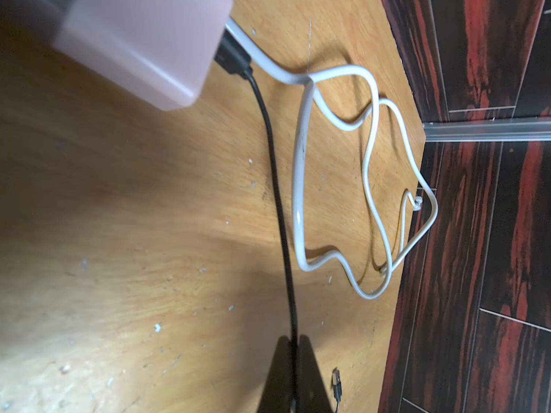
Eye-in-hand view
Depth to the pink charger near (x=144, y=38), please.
70 millimeters
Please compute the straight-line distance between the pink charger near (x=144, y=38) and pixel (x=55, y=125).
49 millimeters
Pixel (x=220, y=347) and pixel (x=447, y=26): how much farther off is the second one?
141 millimeters
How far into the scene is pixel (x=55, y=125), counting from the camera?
91 millimeters
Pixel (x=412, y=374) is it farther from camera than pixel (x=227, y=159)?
Yes
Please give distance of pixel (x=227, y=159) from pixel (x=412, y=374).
618 millimeters
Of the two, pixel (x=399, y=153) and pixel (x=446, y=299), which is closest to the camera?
Pixel (x=399, y=153)
